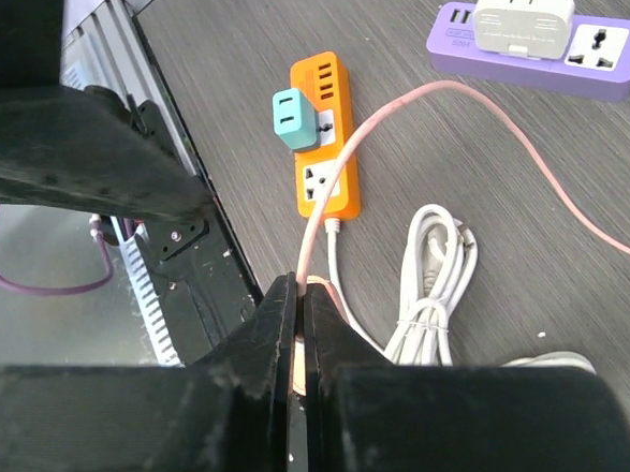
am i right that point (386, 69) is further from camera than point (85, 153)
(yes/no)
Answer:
yes
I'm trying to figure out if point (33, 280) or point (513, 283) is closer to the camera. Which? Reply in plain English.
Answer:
That's point (513, 283).
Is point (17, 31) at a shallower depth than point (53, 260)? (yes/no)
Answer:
yes
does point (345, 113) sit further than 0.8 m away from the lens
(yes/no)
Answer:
no
